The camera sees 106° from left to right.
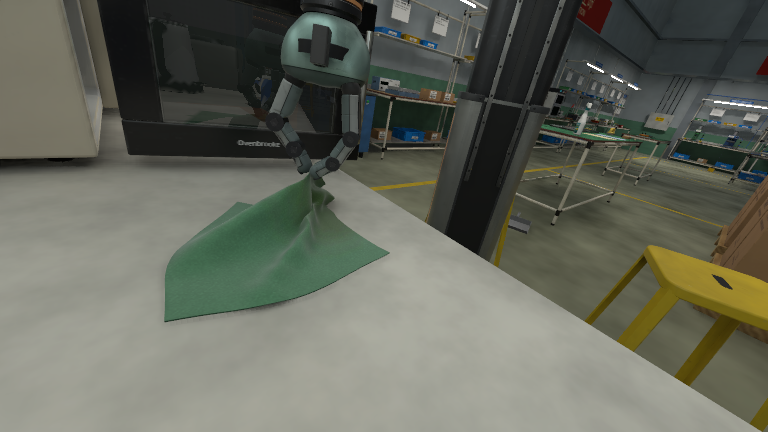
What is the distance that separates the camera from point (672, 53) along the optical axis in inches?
417.66

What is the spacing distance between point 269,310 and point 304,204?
0.137 m

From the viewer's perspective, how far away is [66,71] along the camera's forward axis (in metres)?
0.333

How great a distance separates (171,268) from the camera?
233mm

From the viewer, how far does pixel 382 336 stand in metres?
0.212

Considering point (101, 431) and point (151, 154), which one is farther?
point (151, 154)

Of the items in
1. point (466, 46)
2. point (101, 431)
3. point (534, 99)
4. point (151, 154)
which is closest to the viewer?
point (101, 431)

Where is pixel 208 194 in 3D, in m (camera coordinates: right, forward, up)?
(-0.220, 0.367, 0.027)

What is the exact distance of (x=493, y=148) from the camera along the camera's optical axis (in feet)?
2.371

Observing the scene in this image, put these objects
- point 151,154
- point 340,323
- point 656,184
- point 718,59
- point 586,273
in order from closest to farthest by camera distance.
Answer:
point 340,323, point 151,154, point 586,273, point 656,184, point 718,59

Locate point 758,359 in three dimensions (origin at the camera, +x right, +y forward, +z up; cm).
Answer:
(191.5, 150.1, -73.4)

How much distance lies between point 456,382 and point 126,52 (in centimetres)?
50.0

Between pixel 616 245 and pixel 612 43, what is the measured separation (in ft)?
30.324

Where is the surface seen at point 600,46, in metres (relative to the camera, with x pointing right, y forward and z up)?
(6.021, 8.163, 4.714)

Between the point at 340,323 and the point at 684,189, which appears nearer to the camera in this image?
the point at 340,323

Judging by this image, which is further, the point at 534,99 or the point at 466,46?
the point at 466,46

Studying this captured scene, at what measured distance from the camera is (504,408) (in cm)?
17.8

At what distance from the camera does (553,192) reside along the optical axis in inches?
150.81

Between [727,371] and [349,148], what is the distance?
2.129m

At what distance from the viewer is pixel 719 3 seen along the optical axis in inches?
379.09

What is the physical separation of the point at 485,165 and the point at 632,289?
191.0 cm

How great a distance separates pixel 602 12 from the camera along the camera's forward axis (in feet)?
24.282

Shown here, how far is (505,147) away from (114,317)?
746mm
